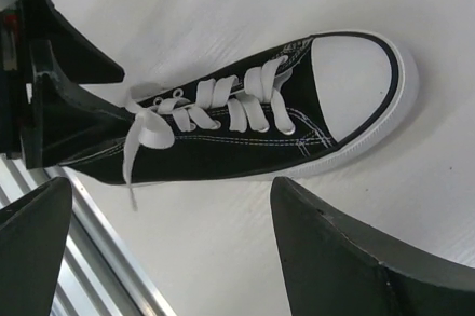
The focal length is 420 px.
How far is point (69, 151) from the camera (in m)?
0.293
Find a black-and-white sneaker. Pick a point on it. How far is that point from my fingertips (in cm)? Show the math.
Where the fingertips would meet: pixel (170, 186), depth ~ 14.9 cm
Black-and-white sneaker: pixel (300, 108), depth ~ 26.2 cm
Ahead = object depth - fingertip depth = 26.2 - 14.9 = 11.3 cm
Right of the fingertips ~ 7.8 cm
Down from the fingertips ~ -3.3 cm
Straight-line distance = sqrt(ahead**2 + right**2 + down**2) = sqrt(11.3**2 + 7.8**2 + (-3.3)**2) = 14.1 cm
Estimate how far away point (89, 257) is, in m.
0.379
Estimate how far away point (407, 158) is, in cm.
27.0
